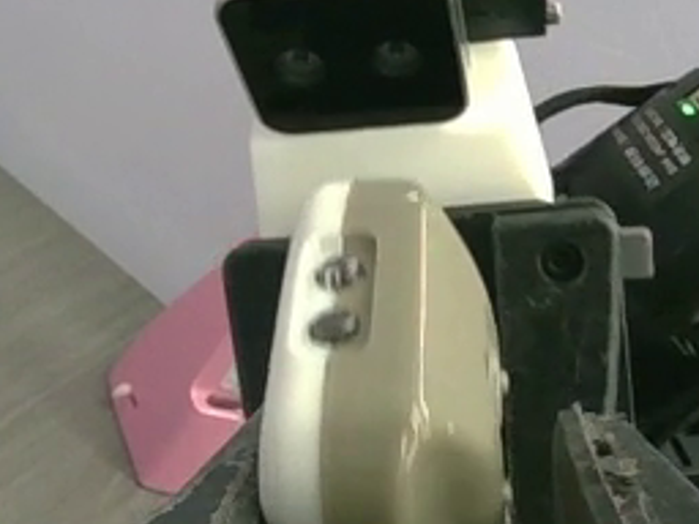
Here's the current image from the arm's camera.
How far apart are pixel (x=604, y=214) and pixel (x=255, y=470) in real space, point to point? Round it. about 11 cm
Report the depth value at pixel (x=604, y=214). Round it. about 21 cm
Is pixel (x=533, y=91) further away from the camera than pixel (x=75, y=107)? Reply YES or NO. NO
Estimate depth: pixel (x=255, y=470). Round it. about 12 cm
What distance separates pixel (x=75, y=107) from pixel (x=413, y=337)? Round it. about 87 cm
